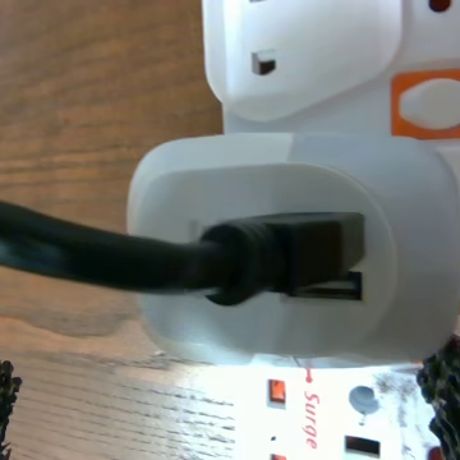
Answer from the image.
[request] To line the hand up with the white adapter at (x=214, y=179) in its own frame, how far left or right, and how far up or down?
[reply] 0.3 cm right; 4.6 cm up.
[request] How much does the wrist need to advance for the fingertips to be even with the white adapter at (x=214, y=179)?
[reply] Approx. 0.5 cm.
